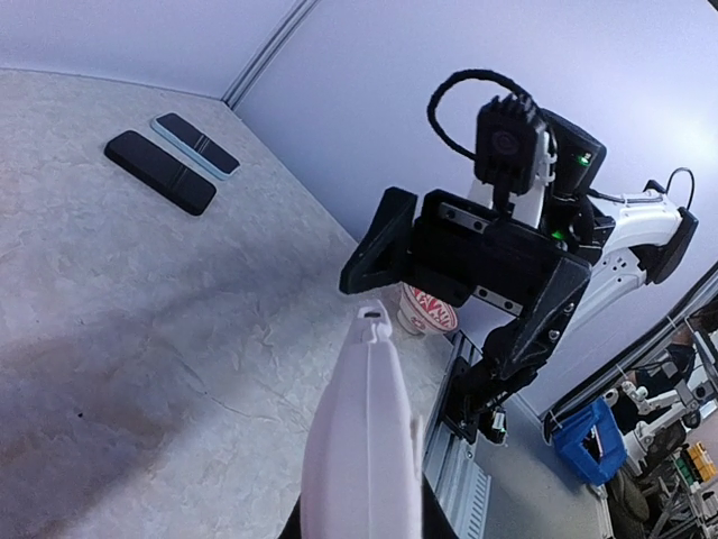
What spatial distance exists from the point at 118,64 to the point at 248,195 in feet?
1.138

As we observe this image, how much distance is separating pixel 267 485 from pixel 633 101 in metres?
0.823

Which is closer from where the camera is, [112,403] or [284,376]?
[112,403]

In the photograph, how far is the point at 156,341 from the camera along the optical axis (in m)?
0.291

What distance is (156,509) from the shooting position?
19.6cm

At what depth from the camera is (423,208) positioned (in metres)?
0.266

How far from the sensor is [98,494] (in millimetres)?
175

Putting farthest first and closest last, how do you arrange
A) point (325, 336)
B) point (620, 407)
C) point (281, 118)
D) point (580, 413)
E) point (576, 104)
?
point (620, 407) > point (281, 118) > point (580, 413) > point (576, 104) > point (325, 336)

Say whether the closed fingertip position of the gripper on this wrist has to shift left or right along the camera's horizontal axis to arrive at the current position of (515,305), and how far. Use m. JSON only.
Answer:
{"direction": "right", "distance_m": 0.101}

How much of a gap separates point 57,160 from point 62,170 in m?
0.018

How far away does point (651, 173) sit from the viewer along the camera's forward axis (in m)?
0.597

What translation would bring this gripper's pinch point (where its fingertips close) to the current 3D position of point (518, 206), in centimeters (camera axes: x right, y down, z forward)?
(9.9, -9.1, 14.1)

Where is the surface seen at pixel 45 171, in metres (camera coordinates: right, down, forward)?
(-0.318, -0.100, 0.304)

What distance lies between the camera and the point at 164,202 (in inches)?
16.45

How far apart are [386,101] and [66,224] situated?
63.2 centimetres

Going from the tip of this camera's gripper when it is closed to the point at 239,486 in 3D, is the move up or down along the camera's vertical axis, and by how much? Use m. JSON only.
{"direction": "down", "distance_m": 0.108}

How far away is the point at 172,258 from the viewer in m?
0.370

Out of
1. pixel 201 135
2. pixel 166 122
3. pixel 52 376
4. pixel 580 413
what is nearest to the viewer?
pixel 52 376

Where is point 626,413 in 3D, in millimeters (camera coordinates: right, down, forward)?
(915, 493, 1088)

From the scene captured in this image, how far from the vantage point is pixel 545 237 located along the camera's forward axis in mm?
221

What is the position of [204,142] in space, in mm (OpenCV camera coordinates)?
(-241, -198, 562)

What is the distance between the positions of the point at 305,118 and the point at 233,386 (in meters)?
0.656

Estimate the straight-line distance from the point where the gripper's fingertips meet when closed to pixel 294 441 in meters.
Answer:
0.254

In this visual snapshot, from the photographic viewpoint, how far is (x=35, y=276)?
0.235 m

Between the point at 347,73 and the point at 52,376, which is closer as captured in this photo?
the point at 52,376

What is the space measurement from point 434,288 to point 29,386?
28.5 cm

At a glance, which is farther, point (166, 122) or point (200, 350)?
point (166, 122)
